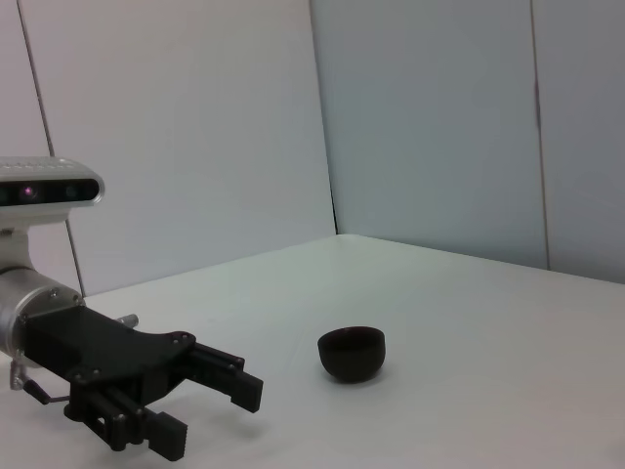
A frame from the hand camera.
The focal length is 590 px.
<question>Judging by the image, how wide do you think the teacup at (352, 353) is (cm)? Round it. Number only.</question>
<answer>5</answer>
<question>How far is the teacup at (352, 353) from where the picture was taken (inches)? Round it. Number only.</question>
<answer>17</answer>
